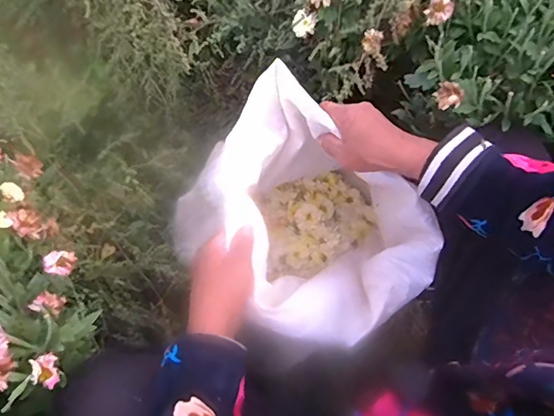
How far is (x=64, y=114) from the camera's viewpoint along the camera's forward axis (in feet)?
2.363

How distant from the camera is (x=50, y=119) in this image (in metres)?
0.706

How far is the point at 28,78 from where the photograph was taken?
68.8cm

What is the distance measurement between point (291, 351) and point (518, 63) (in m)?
0.361

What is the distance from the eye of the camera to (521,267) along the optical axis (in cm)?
43.5

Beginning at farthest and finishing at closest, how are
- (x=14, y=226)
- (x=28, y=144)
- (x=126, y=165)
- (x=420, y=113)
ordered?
(x=126, y=165) > (x=28, y=144) > (x=420, y=113) > (x=14, y=226)

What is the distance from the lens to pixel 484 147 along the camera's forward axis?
416mm

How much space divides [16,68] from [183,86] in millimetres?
256

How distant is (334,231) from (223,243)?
0.289m

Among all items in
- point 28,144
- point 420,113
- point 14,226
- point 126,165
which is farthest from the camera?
point 126,165

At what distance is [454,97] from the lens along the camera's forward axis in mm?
444

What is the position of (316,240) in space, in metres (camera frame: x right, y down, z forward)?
(0.058, 0.047, 0.670)

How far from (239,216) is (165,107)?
1.389ft

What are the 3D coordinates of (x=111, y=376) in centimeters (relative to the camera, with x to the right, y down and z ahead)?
(-14.8, 15.1, 40.8)

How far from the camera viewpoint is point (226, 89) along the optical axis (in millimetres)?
813

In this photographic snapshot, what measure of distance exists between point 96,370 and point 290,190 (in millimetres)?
375

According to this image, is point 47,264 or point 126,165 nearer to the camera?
point 47,264

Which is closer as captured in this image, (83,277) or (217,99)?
(83,277)

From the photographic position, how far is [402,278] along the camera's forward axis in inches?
21.31

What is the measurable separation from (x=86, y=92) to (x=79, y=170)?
128mm

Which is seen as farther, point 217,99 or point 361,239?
point 217,99

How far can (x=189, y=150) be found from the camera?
0.847m

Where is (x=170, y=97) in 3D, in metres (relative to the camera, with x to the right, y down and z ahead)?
(-0.189, -0.196, 0.807)
